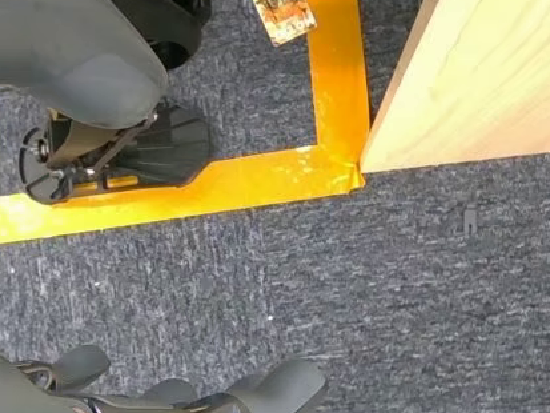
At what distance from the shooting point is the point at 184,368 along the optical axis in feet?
2.306

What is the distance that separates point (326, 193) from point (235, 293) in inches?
6.57

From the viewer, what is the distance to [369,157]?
662 mm

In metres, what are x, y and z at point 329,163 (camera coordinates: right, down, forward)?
(0.063, -0.052, 0.736)

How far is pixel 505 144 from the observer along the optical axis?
2.142ft

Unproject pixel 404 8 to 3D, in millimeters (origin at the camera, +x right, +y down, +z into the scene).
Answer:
(154, -244, 766)

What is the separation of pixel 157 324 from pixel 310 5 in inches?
17.78

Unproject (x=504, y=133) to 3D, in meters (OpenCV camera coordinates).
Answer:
(0.212, -0.067, 0.596)

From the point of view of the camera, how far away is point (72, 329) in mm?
713

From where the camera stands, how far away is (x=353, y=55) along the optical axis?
2.487 ft

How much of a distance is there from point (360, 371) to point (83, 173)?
41.7cm

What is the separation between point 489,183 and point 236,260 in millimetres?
308

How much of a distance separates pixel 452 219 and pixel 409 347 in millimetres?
158

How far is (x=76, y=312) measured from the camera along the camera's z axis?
71.7 centimetres

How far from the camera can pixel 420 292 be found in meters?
0.709

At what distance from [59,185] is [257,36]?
322mm

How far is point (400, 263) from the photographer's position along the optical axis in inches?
28.12

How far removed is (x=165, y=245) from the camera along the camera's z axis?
72.6 centimetres
